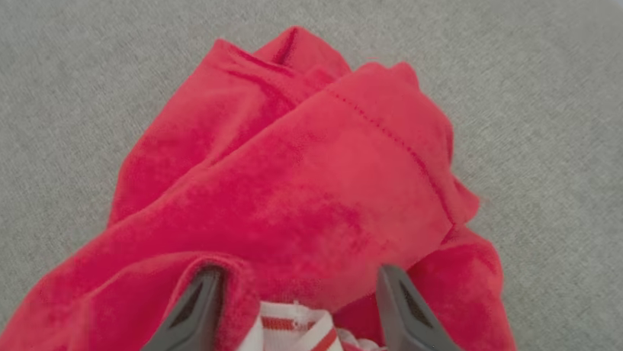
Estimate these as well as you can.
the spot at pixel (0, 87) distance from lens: 21.8 centimetres
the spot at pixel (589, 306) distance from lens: 16.6 centimetres
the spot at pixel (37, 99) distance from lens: 21.3 centimetres
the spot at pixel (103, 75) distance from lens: 21.5 centimetres
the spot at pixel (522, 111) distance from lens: 20.6 centimetres
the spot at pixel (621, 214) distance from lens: 18.5 centimetres
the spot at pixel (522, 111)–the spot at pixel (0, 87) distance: 30.2 centimetres
